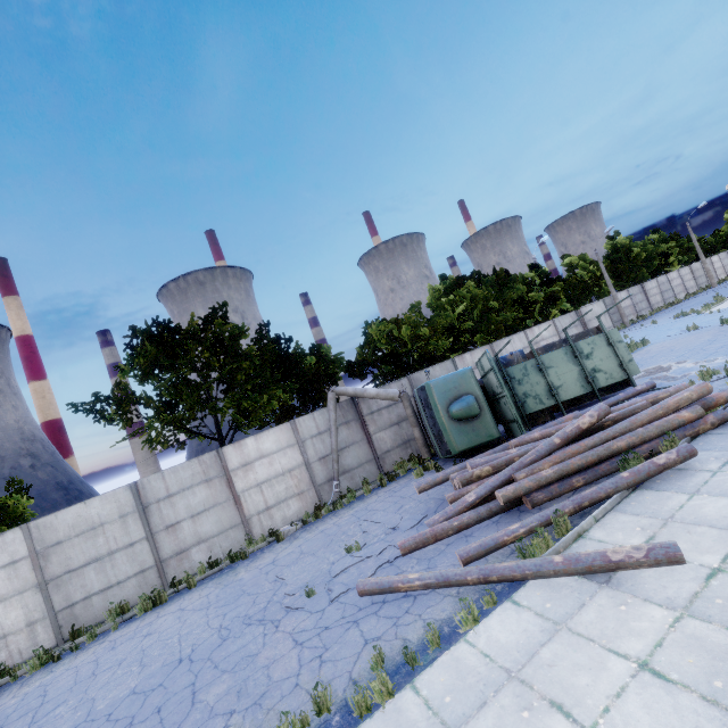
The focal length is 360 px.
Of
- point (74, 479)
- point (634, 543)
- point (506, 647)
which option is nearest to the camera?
point (506, 647)

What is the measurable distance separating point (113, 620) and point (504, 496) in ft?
38.7

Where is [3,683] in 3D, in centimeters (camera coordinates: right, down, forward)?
(-953, 844, 963)

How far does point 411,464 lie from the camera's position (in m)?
15.7

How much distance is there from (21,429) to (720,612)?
334 feet

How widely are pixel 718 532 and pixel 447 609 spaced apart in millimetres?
4348

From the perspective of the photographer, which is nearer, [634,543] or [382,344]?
[634,543]

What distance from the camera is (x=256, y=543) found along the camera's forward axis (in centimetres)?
1274

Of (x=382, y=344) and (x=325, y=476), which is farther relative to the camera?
(x=382, y=344)

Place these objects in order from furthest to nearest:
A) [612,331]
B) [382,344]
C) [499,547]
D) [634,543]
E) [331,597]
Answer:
1. [382,344]
2. [612,331]
3. [331,597]
4. [499,547]
5. [634,543]

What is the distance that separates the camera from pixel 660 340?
23.5m

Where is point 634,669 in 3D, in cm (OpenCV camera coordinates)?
(302, 341, 407)

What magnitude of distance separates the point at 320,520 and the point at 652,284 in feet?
160

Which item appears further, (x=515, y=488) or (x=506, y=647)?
(x=515, y=488)

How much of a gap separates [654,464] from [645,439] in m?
1.30

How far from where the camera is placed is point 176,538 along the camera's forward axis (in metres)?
12.6

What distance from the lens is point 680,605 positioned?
4617 mm

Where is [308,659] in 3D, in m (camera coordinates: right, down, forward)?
(-0.94, 5.04, 6.22)

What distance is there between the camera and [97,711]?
699cm

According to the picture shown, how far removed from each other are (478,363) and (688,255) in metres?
62.7

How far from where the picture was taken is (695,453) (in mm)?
7613

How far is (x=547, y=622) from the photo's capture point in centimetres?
512

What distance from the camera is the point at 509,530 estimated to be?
725 centimetres
